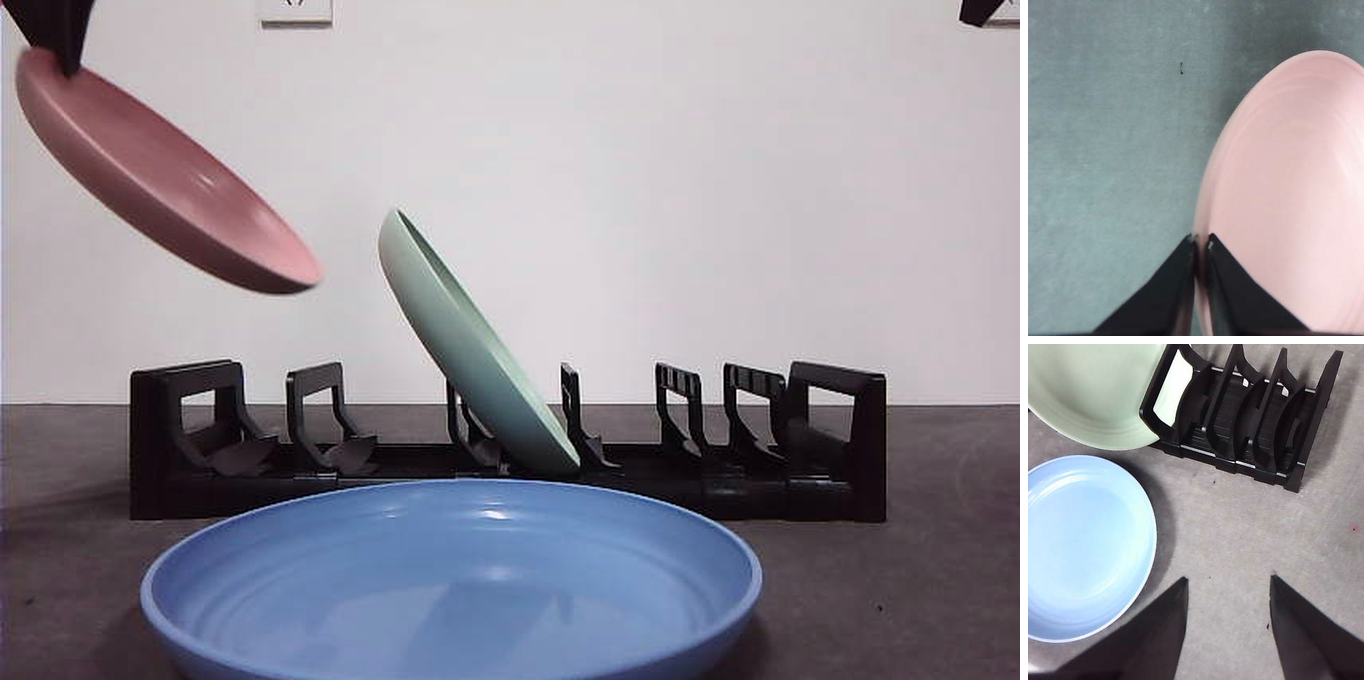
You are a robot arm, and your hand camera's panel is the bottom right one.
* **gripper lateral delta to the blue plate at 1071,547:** Left by 7.0 in.
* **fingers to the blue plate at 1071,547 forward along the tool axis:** 8.5 in.
